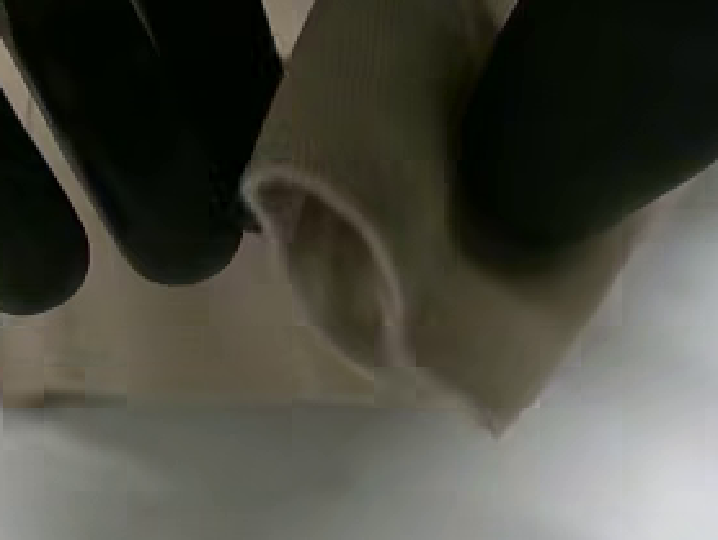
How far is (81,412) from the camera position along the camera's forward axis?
0.802ft

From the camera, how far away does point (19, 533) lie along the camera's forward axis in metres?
0.23

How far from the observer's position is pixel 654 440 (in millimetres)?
219

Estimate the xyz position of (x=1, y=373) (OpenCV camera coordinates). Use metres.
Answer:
(-0.091, 0.026, 0.252)

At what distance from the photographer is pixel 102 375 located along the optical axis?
0.25 meters

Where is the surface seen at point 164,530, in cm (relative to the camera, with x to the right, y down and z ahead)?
(-4.4, 5.8, 22.3)

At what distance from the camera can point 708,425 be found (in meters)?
0.22

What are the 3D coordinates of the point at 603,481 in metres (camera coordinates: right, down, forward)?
(0.051, 0.045, 0.216)

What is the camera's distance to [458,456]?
0.22 m

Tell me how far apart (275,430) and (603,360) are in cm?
7.6

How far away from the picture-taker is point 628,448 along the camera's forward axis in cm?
21.9

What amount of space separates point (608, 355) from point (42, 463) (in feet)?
0.44

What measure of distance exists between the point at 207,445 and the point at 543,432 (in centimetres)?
7.6

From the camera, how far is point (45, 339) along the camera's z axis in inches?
10.02

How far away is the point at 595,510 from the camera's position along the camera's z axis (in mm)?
213
